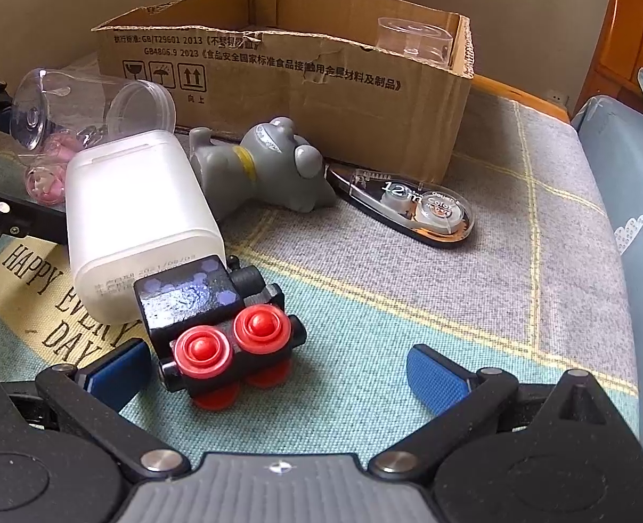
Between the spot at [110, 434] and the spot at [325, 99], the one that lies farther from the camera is the spot at [325, 99].
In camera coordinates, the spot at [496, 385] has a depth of 9 centimetres.
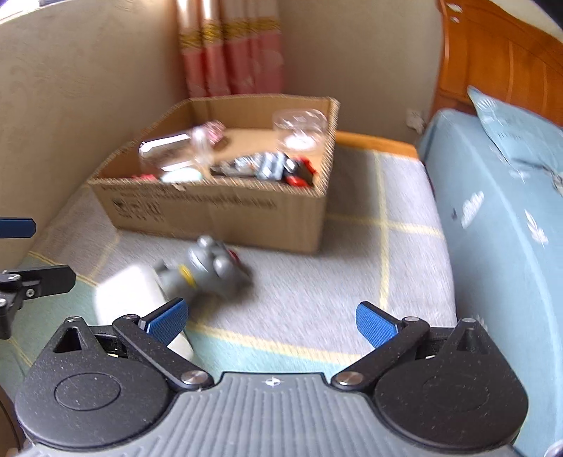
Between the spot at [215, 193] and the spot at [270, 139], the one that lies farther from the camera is the spot at [270, 139].
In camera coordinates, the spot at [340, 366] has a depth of 18 centimetres.
